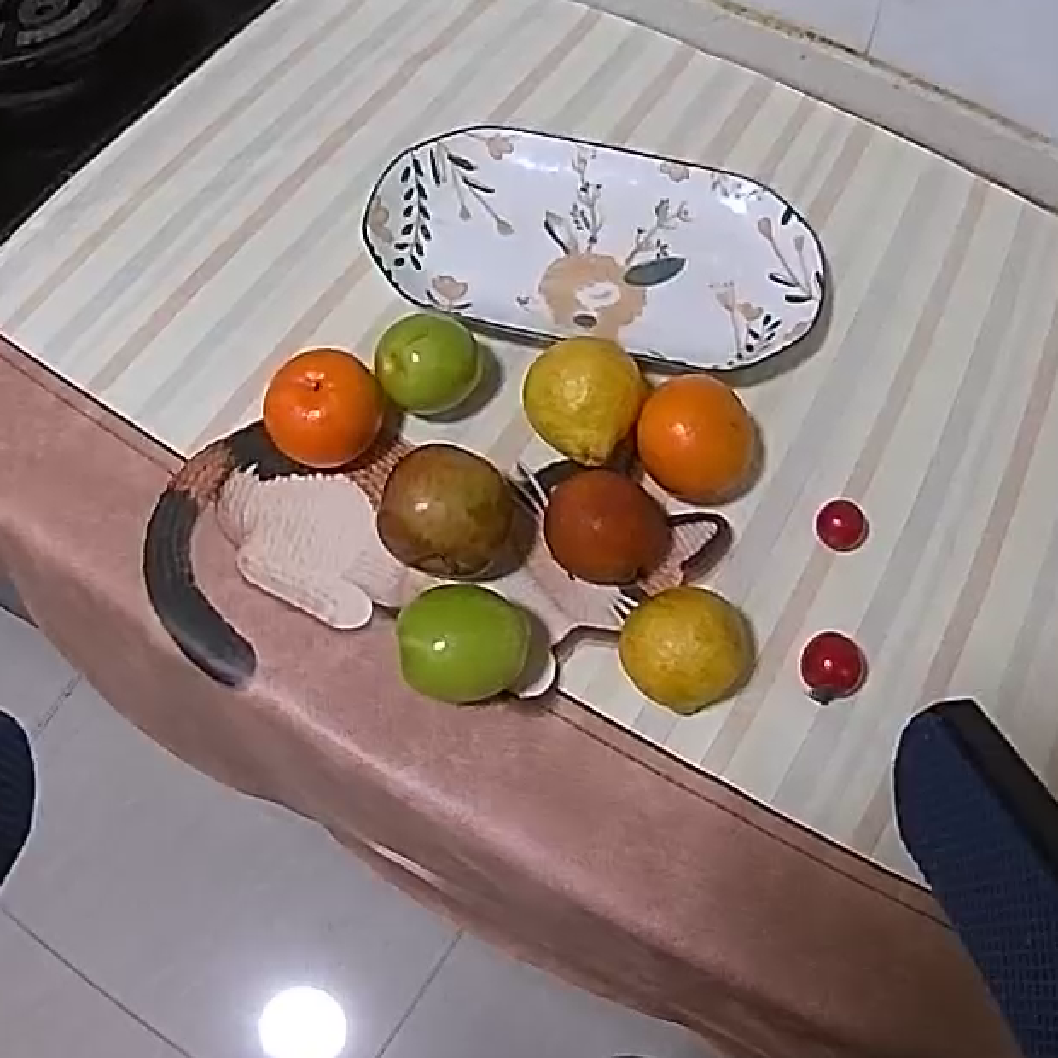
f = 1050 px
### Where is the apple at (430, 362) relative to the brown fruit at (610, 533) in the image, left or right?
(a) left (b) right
(a)

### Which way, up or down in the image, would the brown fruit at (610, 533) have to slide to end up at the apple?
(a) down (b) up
(b)

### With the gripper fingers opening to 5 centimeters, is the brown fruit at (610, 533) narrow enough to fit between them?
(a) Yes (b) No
(b)

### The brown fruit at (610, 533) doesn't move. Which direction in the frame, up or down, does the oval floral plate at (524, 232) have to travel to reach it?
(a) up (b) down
(b)

